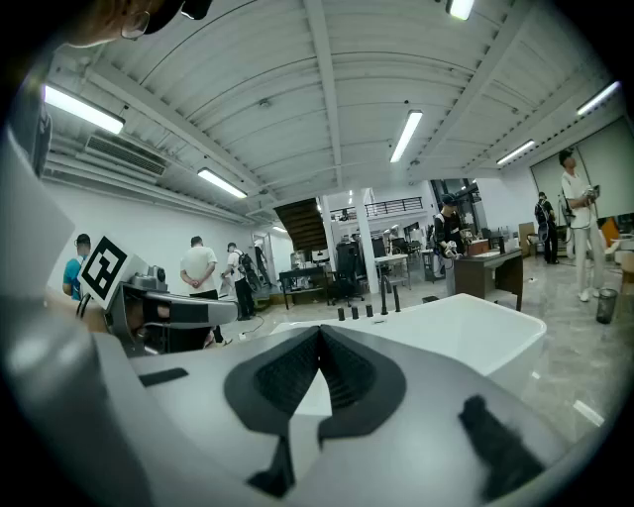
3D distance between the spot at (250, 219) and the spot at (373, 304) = 14 ft.
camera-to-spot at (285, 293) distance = 11 ft.
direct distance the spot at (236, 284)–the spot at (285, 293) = 4 ft.
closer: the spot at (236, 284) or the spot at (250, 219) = The spot at (236, 284).
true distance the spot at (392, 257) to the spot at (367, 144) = 8 ft.
